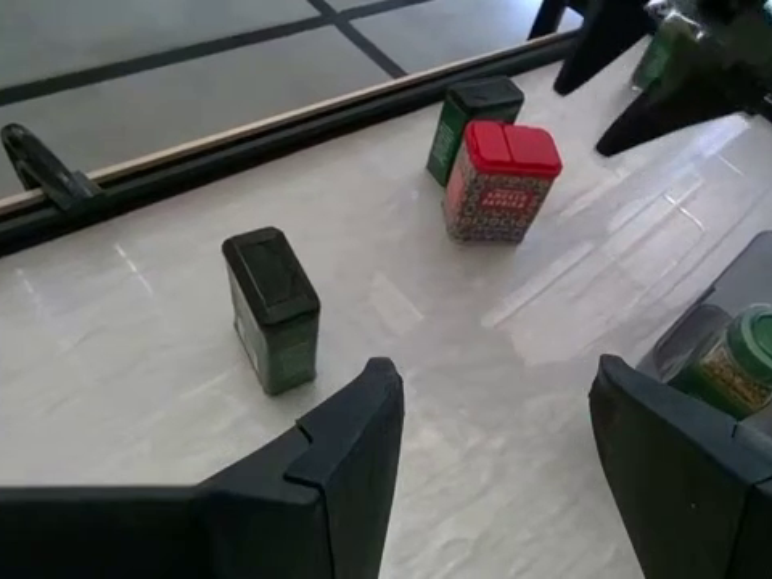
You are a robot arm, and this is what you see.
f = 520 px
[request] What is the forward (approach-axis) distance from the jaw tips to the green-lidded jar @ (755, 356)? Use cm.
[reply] 14.1 cm
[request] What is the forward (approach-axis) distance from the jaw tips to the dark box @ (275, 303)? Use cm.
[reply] 13.4 cm
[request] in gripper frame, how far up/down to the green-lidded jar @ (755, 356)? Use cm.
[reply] down 6.4 cm
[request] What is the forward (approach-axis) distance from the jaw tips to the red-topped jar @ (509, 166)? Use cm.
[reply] 26.7 cm
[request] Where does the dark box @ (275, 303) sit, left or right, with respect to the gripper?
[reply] left
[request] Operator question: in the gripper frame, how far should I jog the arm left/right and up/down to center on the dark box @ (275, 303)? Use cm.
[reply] left 9.2 cm, down 3.3 cm
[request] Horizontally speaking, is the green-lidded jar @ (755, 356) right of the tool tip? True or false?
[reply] true
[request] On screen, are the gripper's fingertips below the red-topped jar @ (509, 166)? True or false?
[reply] true
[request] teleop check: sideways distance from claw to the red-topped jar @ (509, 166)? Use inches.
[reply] right 1.2 in
